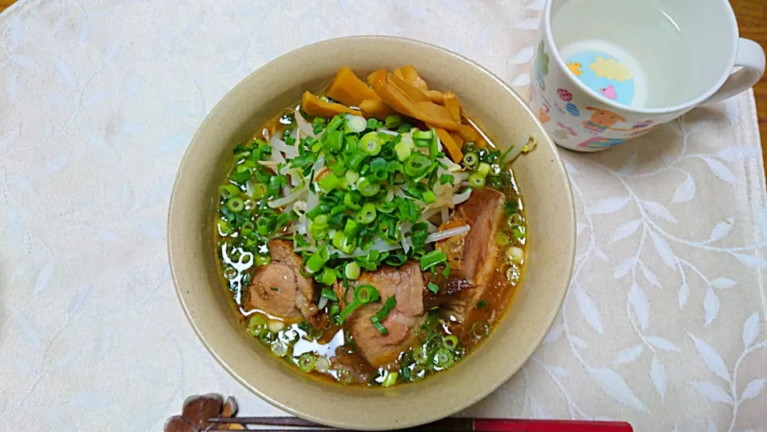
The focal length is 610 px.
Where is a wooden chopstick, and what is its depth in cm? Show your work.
Location: (270, 422)
Edge pixels: (209, 418), (335, 430)
Span in pixels = sqrt((335 - 209)^2 + (430 - 418)^2) = 127 px
Actual span ≈ 7.0 cm
Depth = focal length * actual span / span in pixels = 610 * 7.0 / 127 = 33.6 cm
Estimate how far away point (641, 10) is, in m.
0.378
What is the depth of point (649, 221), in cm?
37.5
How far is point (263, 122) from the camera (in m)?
0.340
